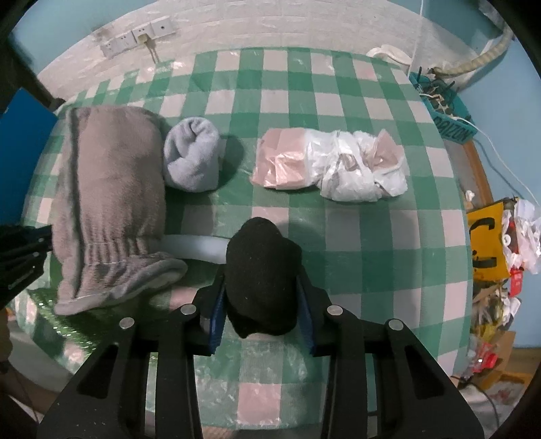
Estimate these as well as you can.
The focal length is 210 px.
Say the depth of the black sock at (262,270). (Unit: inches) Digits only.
4.0
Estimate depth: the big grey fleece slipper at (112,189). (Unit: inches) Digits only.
3.9
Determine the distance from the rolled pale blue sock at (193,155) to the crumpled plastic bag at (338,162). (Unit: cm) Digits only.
10.5
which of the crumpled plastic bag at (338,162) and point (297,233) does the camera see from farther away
point (297,233)
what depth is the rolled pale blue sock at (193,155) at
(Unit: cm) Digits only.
14.4
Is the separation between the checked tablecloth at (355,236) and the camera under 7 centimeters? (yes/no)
No
